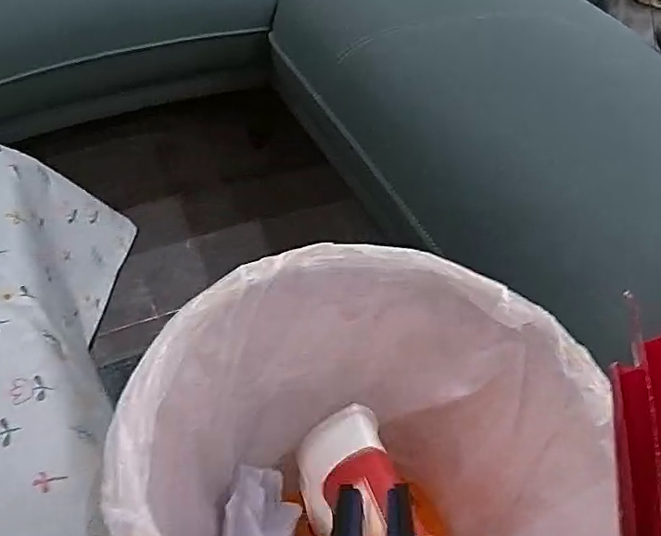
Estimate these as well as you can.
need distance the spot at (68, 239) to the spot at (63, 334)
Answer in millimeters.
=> Approximately 166 mm
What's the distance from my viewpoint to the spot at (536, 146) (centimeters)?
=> Approximately 55.5 cm
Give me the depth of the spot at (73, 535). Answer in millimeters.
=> Approximately 208 mm
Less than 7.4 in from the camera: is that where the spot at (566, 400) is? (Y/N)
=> N
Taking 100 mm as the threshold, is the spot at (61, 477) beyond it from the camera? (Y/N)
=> Y
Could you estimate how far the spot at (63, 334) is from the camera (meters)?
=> Approximately 0.304 m
